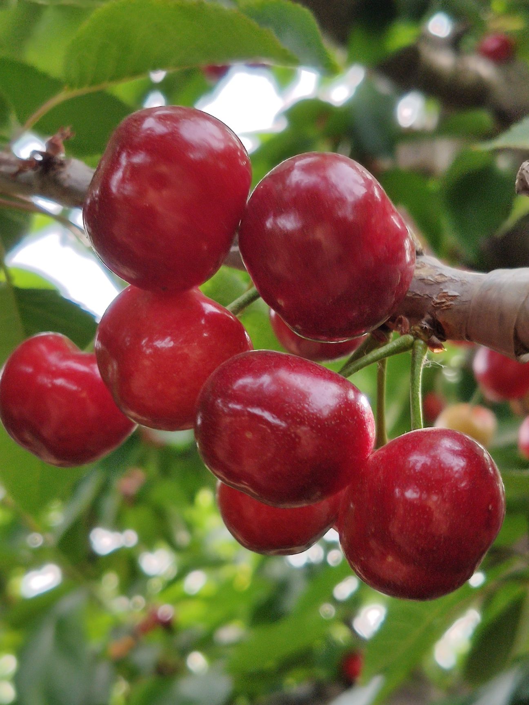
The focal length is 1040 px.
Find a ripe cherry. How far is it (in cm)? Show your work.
Position in the image: (168, 197)
Edge pixels: (140, 286), (196, 110)
Span in the image = sqrt((196 - 140)**2 + (286 - 110)**2) = 185 px
Actual span ~ 2.7 cm
Depth = focal length * actual span / span in the image = 1040 * 2.7 / 185 = 15.2 cm
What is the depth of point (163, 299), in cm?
16.1
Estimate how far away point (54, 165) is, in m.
0.179
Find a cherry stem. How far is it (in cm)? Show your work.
Position in the image: (417, 383)
Edge pixels: (414, 430), (418, 338)
Span in the image = sqrt((418 - 414)**2 + (430 - 338)**2) = 92 px
Actual span ~ 1.4 cm
Depth = focal length * actual span / span in the image = 1040 * 1.4 / 92 = 15.8 cm
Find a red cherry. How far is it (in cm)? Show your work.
Position in the image: (326, 247)
Edge pixels: (283, 162), (369, 330)
Span in the image = sqrt((369 - 283)**2 + (330 - 162)**2) = 189 px
Actual span ~ 2.6 cm
Depth = focal length * actual span / span in the image = 1040 * 2.6 / 189 = 14.3 cm
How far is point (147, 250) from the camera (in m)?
0.150
